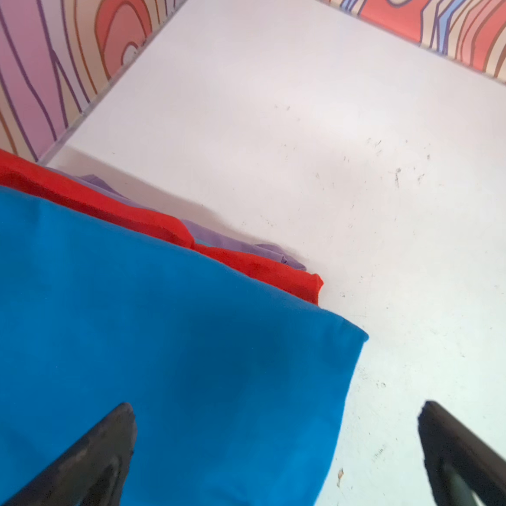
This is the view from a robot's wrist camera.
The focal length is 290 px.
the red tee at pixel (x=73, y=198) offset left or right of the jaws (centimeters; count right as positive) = -13
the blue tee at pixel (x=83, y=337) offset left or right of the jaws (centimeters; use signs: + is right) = -9
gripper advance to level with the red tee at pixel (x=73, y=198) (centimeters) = 12
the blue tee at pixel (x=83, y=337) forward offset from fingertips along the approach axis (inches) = 2
